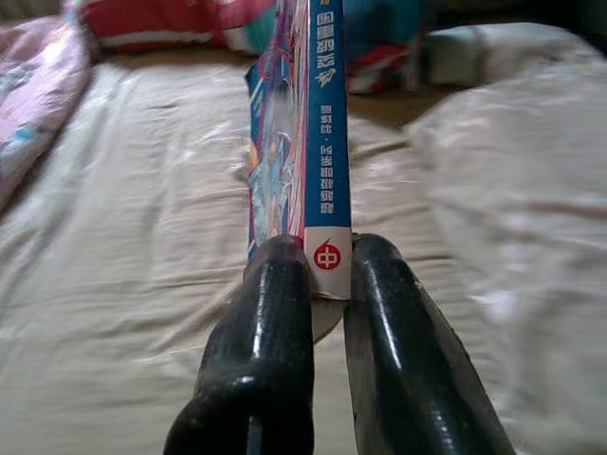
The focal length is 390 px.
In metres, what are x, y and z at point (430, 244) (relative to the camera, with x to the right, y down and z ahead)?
(0.160, 0.026, 0.466)

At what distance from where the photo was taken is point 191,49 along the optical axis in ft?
2.944

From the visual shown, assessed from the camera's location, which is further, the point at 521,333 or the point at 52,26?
the point at 52,26

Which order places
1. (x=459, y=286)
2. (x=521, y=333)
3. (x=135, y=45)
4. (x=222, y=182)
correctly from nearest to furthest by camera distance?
1. (x=521, y=333)
2. (x=459, y=286)
3. (x=222, y=182)
4. (x=135, y=45)

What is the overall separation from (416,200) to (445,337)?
0.479 meters

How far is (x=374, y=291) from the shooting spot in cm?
6.9

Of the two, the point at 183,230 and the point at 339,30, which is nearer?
the point at 339,30

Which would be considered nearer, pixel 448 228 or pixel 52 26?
pixel 448 228

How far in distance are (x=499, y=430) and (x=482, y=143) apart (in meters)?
0.445

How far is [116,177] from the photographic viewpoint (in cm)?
63.4

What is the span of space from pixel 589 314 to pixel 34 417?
0.512 metres

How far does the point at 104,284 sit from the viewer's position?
49.0cm

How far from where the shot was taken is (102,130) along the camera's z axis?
73.7cm

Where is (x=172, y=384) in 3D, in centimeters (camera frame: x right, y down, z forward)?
(-13.2, 16.6, 39.1)

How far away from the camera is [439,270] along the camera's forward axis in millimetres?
438

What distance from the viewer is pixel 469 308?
39.7cm

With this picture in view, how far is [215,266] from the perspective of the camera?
0.490 metres

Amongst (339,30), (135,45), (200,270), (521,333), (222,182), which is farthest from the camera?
(135,45)

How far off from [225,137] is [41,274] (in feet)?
1.142

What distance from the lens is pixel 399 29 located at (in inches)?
23.46

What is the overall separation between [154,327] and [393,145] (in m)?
0.431

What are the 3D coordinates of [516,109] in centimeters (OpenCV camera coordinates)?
(26.2, -13.8, 45.6)

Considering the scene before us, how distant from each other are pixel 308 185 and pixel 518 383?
0.318 metres
